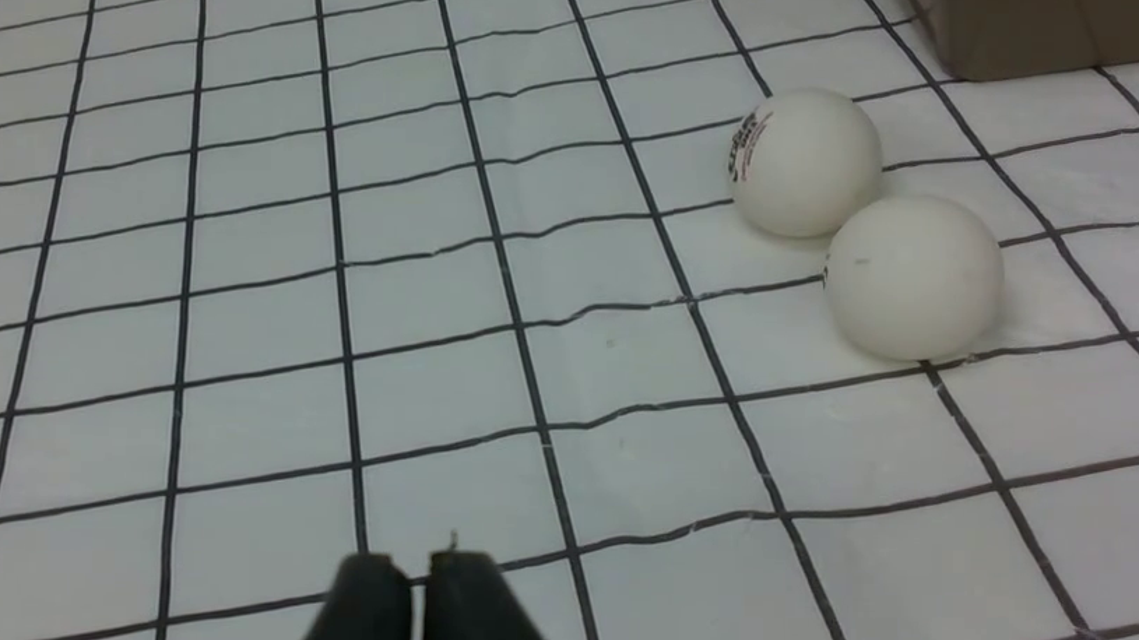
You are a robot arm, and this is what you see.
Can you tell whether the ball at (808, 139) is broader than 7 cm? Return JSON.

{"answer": false}

